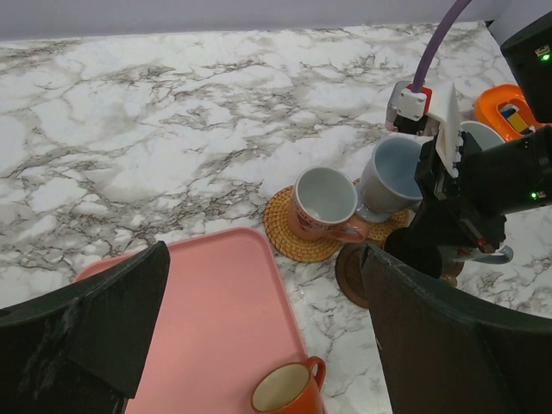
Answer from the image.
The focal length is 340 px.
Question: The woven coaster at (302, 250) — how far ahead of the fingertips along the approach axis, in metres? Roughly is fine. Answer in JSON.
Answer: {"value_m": 0.15}

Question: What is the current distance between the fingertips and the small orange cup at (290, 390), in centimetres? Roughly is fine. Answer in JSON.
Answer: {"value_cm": 23}

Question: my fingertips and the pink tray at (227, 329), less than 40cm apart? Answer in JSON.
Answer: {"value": true}

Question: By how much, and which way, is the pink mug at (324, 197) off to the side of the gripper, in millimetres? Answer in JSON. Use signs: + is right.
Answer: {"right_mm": 60}

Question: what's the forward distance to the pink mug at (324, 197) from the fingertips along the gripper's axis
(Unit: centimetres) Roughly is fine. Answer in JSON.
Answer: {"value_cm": 18}

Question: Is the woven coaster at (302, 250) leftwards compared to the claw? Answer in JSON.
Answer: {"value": false}

